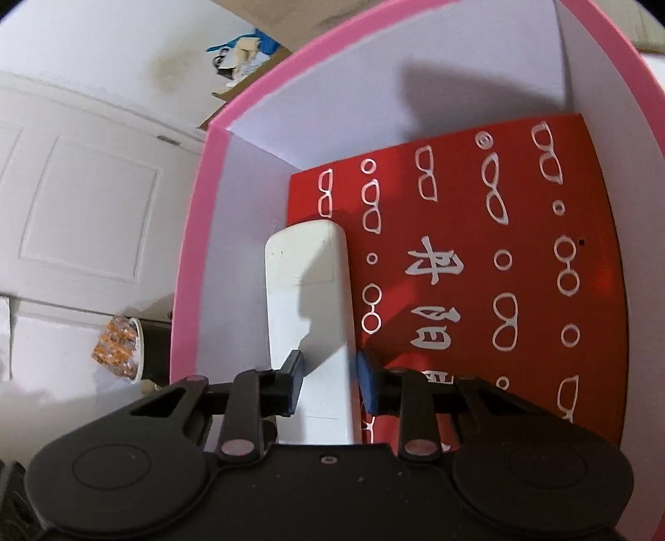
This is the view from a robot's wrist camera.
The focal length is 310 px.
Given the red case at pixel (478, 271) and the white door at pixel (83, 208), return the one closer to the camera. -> The red case, it seems.
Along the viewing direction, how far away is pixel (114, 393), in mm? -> That's 917 mm.
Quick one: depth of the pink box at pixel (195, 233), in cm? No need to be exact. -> Its depth is about 16 cm.
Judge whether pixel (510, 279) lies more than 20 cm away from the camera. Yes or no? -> no
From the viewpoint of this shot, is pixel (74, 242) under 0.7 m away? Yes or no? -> no
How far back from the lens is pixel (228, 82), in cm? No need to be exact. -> Close to 76 cm.
